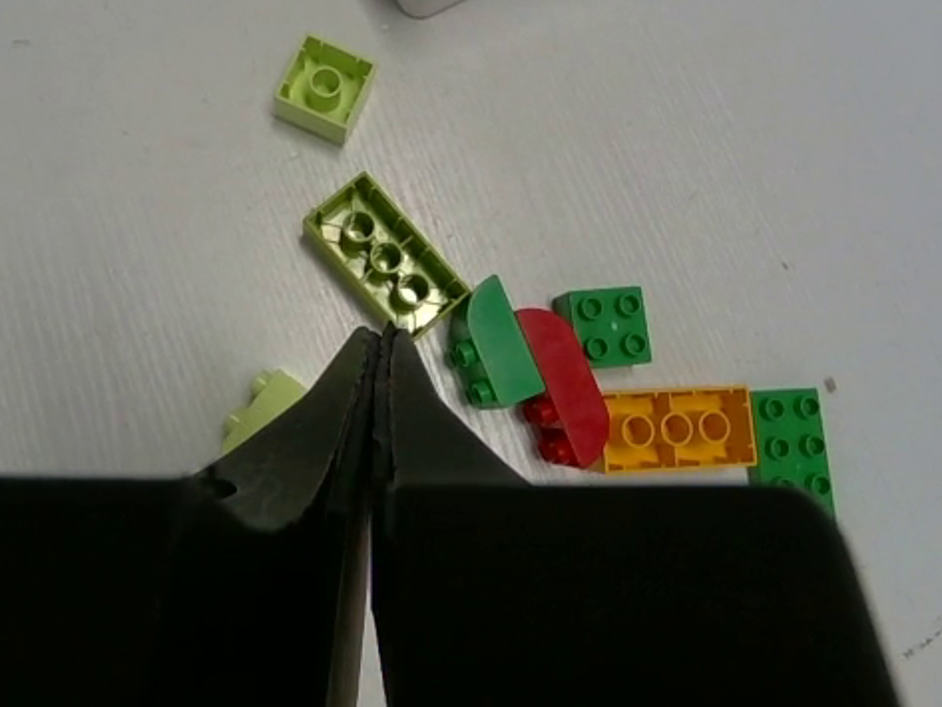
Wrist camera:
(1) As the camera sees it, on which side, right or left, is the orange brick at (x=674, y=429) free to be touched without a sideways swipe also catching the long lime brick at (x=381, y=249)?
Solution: right
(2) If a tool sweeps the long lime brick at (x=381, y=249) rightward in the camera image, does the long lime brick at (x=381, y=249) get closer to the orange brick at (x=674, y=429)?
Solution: yes
